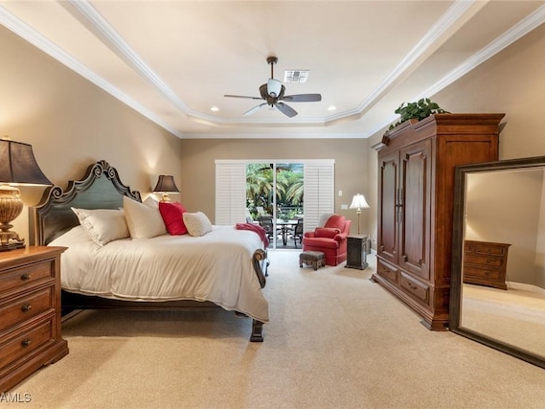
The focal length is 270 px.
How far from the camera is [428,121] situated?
8.91ft

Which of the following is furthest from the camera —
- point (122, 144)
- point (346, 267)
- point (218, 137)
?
point (218, 137)

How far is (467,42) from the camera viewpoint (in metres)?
2.64

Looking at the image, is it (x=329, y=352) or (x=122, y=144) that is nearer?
(x=329, y=352)

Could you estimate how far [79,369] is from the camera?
198 cm

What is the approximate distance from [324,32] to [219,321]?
3183mm

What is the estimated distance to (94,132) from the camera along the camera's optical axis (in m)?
3.40

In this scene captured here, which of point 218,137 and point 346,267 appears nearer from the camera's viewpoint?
point 346,267

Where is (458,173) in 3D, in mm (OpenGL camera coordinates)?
(1792, 295, -2587)

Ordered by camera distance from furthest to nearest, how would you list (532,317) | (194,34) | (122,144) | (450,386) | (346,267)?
1. (346,267)
2. (122,144)
3. (194,34)
4. (532,317)
5. (450,386)

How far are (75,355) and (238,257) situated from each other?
151 centimetres

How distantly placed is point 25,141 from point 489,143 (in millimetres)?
4436

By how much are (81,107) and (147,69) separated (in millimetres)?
940

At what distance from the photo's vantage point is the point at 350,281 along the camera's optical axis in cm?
415

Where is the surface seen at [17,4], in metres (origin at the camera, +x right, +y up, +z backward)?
(-2.03, 1.60, -2.12)

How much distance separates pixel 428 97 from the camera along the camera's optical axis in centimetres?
390

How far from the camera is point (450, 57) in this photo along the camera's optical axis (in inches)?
116

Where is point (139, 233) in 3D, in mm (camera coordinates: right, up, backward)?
(-1453, -314, -2902)

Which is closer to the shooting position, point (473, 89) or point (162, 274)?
point (162, 274)

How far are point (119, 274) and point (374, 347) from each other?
235 cm

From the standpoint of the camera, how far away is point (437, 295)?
267 cm

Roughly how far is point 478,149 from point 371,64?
66.2 inches

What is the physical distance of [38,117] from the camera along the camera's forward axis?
2.59 m
